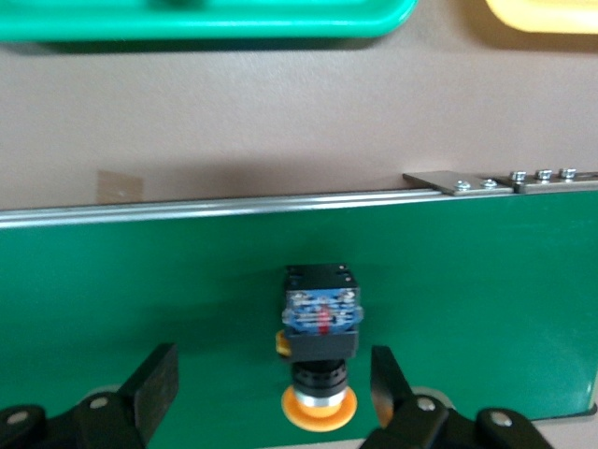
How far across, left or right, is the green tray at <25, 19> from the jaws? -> Left: 13.1cm.
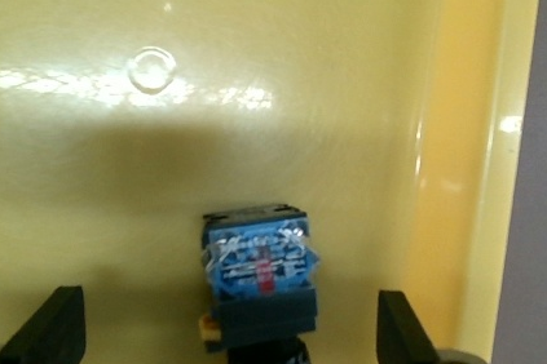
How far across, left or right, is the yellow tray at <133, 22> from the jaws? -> Left: 3.7cm.
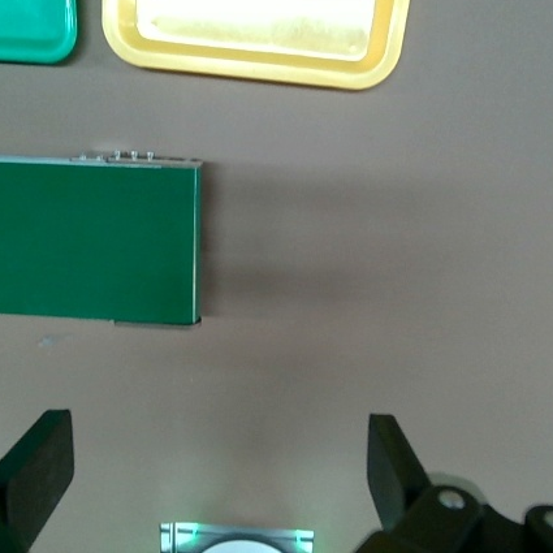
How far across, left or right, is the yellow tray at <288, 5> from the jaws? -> Right: 4.1cm.
